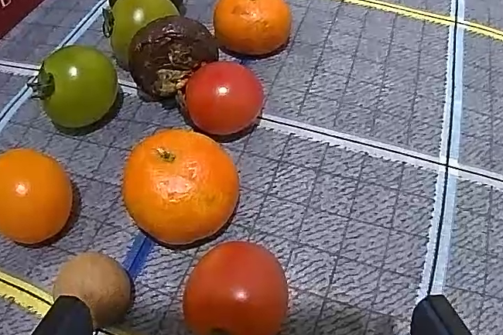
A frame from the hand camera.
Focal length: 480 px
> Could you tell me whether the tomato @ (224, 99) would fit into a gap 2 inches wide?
Yes.
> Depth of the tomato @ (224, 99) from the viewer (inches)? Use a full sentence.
From the lens, the tomato @ (224, 99) is about 7.2 inches away.
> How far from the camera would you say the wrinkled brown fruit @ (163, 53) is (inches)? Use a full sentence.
From the look of it, the wrinkled brown fruit @ (163, 53) is 7.5 inches from the camera.
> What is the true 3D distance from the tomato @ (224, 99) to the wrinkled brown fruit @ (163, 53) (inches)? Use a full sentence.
The wrinkled brown fruit @ (163, 53) lies at a distance from the tomato @ (224, 99) of about 1.3 inches.
